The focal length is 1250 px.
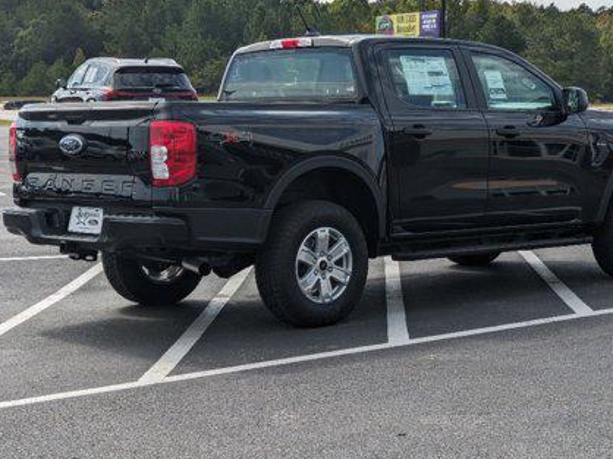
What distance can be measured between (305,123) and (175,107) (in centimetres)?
90

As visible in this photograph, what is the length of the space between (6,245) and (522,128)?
5.33 meters

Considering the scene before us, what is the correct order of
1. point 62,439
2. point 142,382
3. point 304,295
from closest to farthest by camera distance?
point 62,439
point 142,382
point 304,295

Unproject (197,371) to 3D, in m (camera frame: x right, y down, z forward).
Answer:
(-0.58, 0.76, 6.68)

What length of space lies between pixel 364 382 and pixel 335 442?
1.13 metres

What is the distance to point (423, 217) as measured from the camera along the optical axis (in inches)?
331

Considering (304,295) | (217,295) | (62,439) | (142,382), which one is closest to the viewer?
(62,439)

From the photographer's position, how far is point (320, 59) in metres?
8.65

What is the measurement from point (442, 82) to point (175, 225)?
97.5 inches

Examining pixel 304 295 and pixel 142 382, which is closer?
pixel 142 382

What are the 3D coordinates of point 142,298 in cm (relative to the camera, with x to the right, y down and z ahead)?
(-114, 48, 877)

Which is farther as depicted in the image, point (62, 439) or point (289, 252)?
point (289, 252)

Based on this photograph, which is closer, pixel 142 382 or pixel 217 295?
pixel 142 382

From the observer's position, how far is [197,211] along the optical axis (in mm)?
7273

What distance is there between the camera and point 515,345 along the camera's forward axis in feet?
23.6

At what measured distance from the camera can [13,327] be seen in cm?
793

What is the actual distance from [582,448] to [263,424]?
1.41 metres

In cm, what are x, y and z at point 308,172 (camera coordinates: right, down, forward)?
(1, -36, 786)

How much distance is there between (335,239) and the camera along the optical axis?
7857 millimetres

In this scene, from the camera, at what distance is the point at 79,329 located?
26.0 ft

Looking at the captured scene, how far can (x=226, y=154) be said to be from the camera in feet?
24.1

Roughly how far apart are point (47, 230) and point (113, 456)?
299cm

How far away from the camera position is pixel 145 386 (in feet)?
20.8
